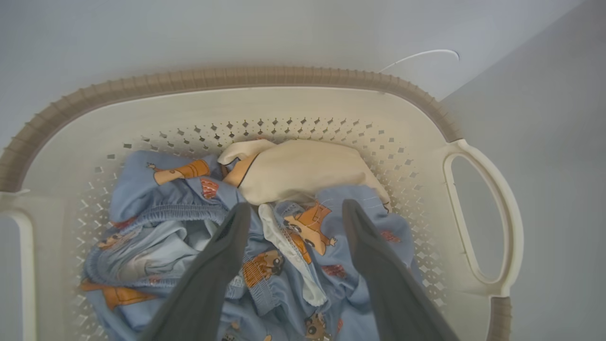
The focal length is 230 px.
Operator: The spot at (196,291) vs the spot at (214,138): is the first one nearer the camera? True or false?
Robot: true
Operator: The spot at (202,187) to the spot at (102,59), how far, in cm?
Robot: around 10.2 cm
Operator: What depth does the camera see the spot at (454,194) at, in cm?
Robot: around 17.8 cm
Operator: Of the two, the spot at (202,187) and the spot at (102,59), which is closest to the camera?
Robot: the spot at (102,59)
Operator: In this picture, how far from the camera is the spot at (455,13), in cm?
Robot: around 15.5 cm
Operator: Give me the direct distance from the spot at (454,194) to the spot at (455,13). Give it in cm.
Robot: around 12.9 cm
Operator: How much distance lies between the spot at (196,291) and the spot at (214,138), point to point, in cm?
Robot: around 14.4 cm
